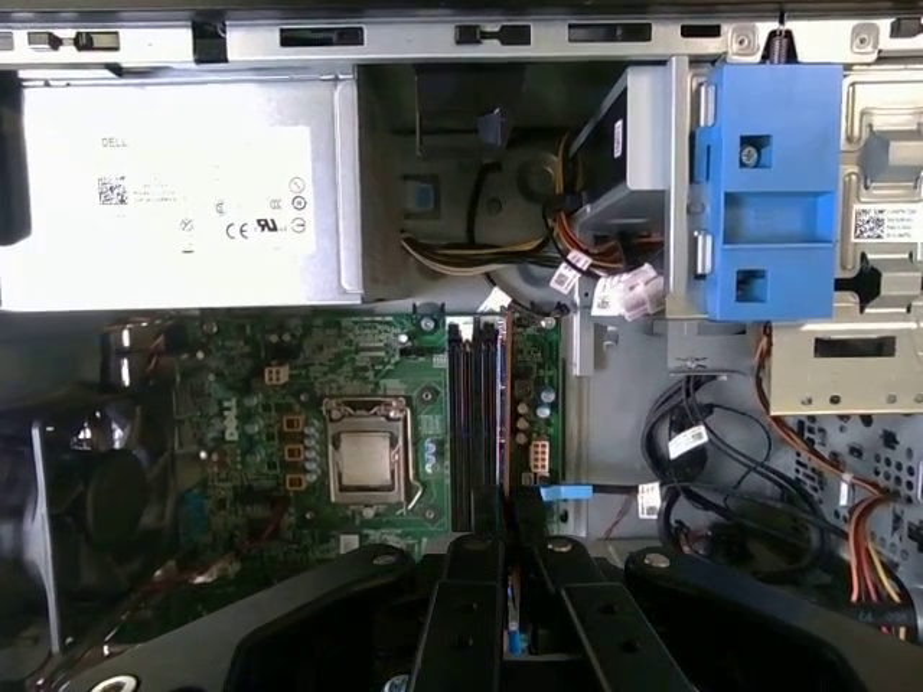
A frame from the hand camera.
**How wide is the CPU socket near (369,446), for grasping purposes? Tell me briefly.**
A grasp on the CPU socket near (369,446) requires a jaw opening of about 2.0 inches.

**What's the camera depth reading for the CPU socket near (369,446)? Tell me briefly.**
Measured from the camera, the CPU socket near (369,446) is 13.6 inches away.

